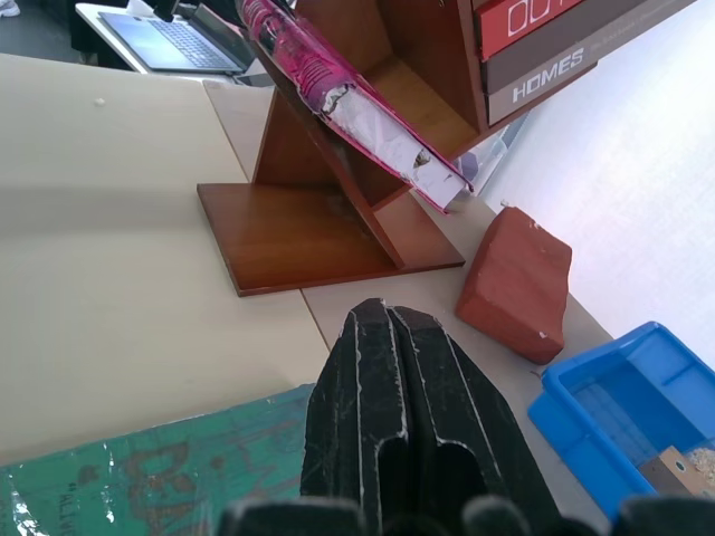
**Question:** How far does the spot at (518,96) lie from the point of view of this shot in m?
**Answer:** 0.34 meters

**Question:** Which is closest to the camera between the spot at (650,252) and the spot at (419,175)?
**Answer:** The spot at (419,175)

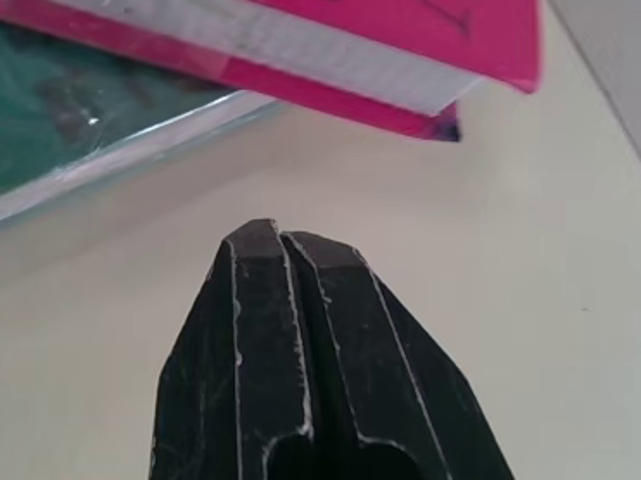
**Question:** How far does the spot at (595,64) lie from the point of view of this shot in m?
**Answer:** 0.24 meters

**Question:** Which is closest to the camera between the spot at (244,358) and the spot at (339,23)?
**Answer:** The spot at (244,358)

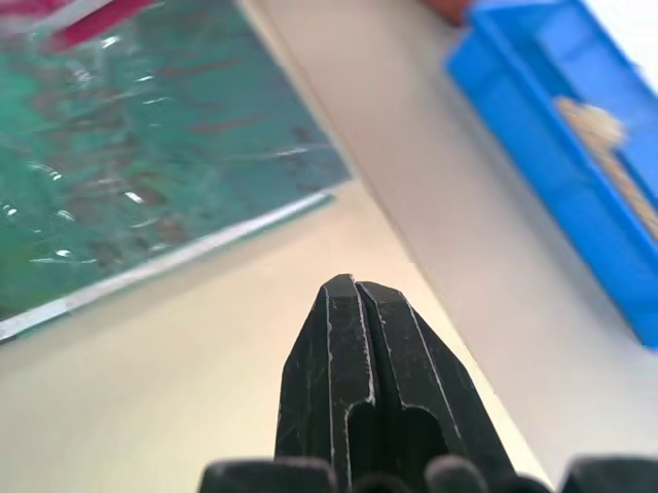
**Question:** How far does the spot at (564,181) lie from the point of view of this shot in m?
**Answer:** 0.34 meters

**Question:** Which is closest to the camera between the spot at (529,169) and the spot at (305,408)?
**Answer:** The spot at (305,408)

